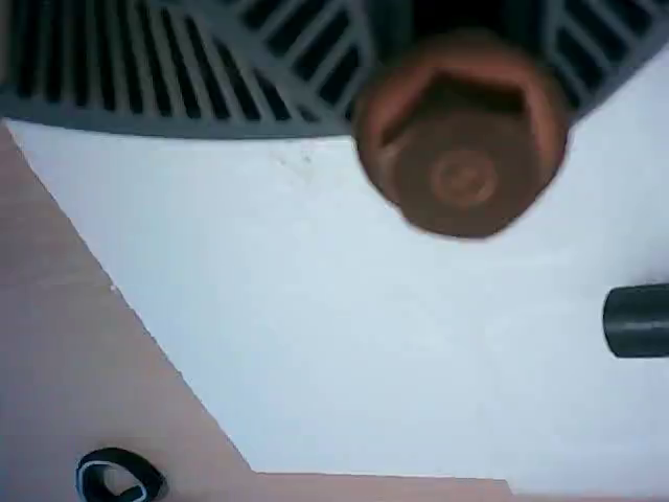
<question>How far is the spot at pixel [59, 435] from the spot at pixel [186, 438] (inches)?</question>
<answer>1.8</answer>
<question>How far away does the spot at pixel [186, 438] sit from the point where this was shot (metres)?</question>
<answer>0.191</answer>
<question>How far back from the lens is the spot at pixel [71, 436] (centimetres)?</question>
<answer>17.6</answer>
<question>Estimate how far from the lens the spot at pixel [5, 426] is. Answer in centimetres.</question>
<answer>17.0</answer>
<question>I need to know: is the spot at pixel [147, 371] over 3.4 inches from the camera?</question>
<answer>Yep</answer>
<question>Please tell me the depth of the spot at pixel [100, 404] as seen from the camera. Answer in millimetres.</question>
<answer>187</answer>
